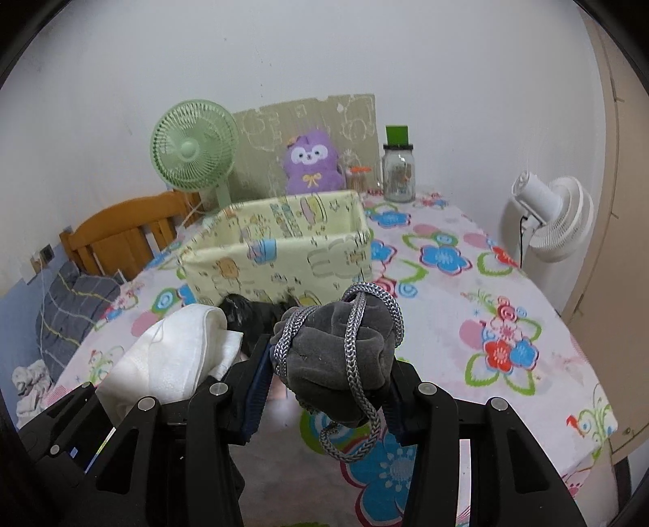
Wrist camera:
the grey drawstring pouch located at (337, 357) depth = 8 centimeters
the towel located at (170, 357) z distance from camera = 10 centimeters
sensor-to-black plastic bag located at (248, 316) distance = 16 centimeters
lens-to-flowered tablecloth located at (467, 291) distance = 27 centimeters
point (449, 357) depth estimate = 20 centimeters
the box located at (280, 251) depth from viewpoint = 22 centimeters
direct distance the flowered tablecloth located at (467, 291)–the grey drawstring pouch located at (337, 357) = 26 centimeters
